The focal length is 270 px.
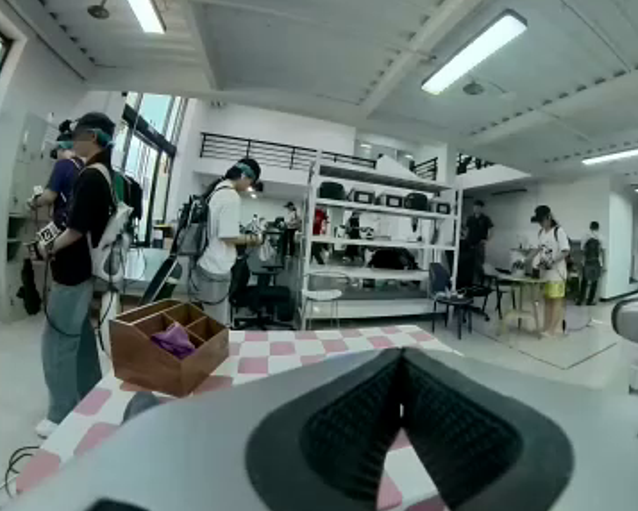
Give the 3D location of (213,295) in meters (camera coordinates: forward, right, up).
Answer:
(1.891, -0.720, -0.278)

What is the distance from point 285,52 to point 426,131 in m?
2.311

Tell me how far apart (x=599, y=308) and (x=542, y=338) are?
7.844 ft

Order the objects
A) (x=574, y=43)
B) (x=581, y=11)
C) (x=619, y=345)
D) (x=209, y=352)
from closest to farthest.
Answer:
1. (x=209, y=352)
2. (x=581, y=11)
3. (x=574, y=43)
4. (x=619, y=345)

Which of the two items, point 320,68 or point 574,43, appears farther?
point 320,68

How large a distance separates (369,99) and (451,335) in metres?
3.033

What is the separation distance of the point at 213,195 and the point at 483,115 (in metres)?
3.467

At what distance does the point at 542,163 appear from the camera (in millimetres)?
3752

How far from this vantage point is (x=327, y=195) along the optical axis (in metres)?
3.045

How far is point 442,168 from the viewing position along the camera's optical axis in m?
3.655

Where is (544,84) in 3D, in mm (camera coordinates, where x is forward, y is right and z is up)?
(1826, 2302, 1821)

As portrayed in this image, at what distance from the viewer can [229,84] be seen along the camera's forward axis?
3082mm

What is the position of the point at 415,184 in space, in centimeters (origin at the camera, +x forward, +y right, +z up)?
(337.5, 127.7, 95.4)

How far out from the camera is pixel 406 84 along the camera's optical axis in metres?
2.643

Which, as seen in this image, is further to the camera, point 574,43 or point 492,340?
point 492,340

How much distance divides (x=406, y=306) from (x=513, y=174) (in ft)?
11.277

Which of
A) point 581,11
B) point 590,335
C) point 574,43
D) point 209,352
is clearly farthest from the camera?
point 590,335

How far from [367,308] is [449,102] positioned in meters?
2.892

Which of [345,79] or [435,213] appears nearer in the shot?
[345,79]

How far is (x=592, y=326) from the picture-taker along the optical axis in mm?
2459

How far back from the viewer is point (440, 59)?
2.010 meters

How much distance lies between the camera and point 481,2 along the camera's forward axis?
119.3cm

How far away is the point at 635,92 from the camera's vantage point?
3.666 feet
